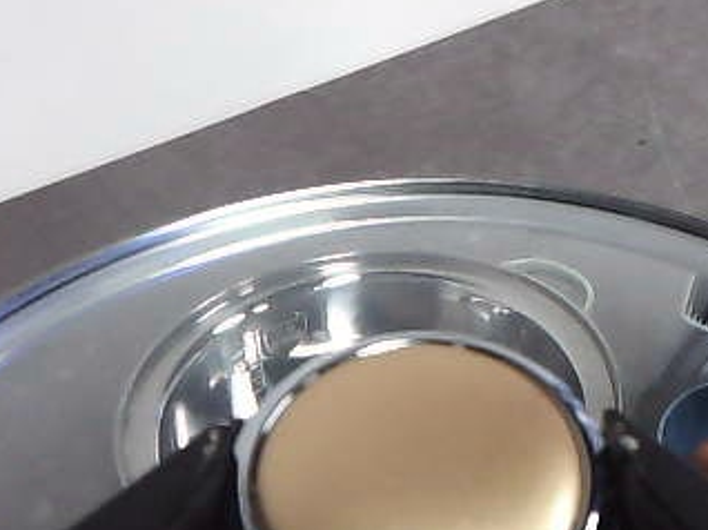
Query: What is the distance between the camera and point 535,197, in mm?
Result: 201
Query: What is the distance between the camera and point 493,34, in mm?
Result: 1088
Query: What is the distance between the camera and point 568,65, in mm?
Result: 1014
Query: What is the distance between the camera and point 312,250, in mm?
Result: 198
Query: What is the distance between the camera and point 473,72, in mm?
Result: 1020
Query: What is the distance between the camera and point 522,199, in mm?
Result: 201
